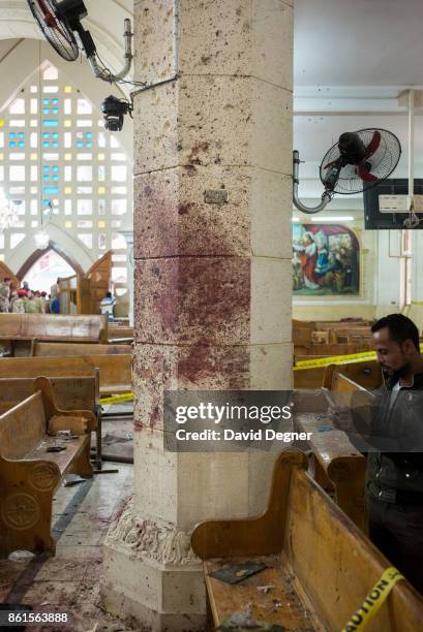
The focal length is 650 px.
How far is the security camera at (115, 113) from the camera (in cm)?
534.4
